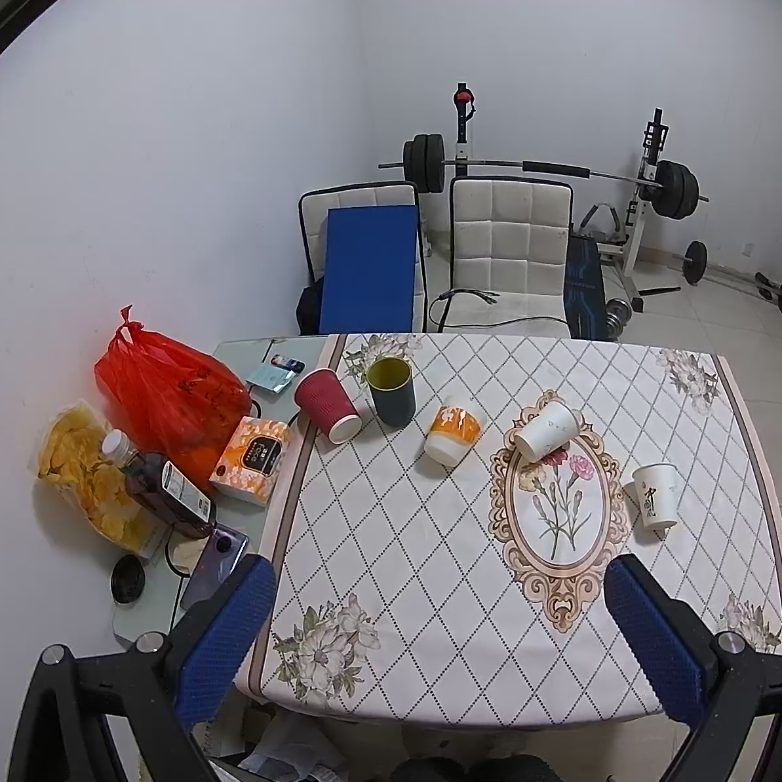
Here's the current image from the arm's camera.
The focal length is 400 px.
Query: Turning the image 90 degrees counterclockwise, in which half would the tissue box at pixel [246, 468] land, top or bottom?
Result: bottom
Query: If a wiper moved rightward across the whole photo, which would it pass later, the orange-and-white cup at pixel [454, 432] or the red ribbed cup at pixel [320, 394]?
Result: the orange-and-white cup
